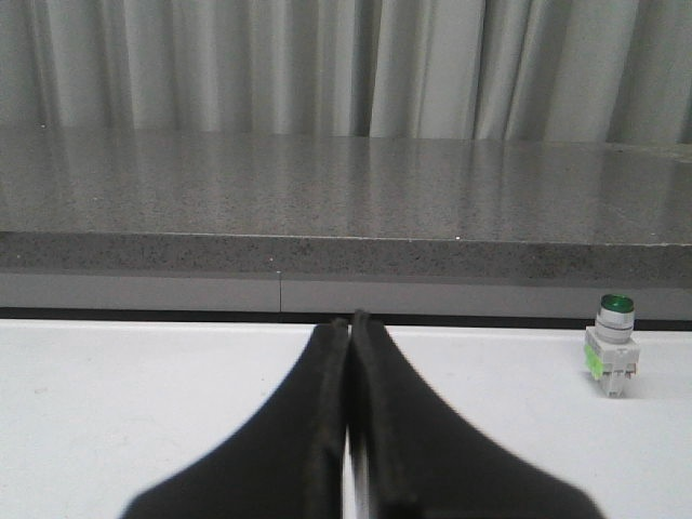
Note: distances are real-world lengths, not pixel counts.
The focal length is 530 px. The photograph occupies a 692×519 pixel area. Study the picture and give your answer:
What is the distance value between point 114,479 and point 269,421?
0.33 metres

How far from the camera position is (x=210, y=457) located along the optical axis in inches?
2.67

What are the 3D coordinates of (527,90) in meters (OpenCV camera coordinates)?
(0.365, -0.294, 1.081)

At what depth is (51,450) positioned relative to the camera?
373mm

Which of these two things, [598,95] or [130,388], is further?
[598,95]

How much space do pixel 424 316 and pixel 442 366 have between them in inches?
3.64

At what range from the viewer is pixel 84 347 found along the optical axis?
0.50 metres

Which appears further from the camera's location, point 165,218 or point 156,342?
point 165,218

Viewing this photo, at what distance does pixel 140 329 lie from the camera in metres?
0.53

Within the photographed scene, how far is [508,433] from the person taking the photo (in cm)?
40.2

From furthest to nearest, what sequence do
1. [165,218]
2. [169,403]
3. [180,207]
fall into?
1. [180,207]
2. [165,218]
3. [169,403]

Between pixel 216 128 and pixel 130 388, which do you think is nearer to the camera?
pixel 130 388

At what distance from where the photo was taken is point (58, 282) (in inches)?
21.24

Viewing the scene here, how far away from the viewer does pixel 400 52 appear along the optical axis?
3.474 ft

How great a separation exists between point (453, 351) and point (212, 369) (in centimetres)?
22.4

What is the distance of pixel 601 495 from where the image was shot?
34.7 cm

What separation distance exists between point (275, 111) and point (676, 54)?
2.741 ft

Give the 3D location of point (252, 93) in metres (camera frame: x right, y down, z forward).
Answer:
(-0.196, -0.295, 1.103)

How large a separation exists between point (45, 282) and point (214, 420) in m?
0.26

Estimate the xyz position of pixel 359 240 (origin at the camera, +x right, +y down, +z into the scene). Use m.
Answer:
(0.012, 0.005, 0.514)

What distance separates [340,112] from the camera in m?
1.09

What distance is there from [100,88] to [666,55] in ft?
3.87

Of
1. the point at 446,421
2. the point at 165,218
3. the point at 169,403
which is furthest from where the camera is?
the point at 165,218
